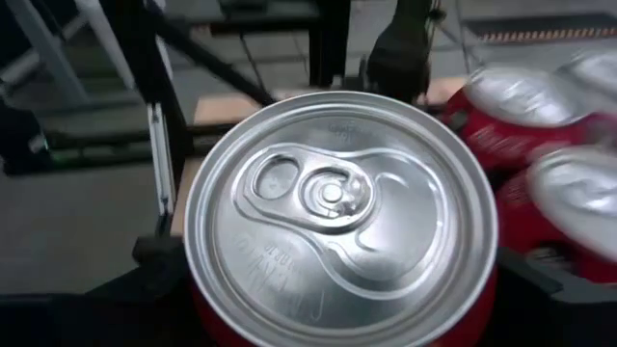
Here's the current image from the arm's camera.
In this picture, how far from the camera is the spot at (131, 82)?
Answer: 227 centimeters
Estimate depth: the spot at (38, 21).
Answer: 174 centimeters
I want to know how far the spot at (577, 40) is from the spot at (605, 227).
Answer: 342 centimeters
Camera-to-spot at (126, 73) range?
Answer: 226 centimeters
